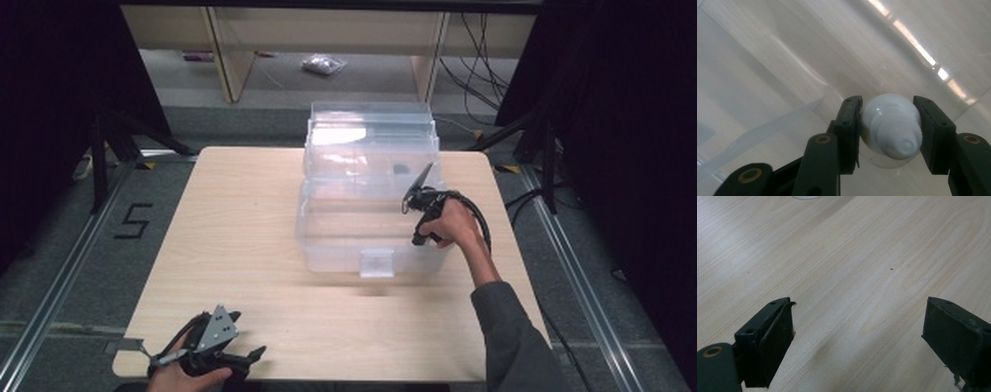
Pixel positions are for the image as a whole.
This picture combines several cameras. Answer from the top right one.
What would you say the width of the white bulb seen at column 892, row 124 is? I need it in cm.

The breadth of the white bulb seen at column 892, row 124 is about 2.6 cm.

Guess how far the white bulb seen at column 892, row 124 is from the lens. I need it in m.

In camera coordinates, the white bulb seen at column 892, row 124 has a depth of 0.071 m.

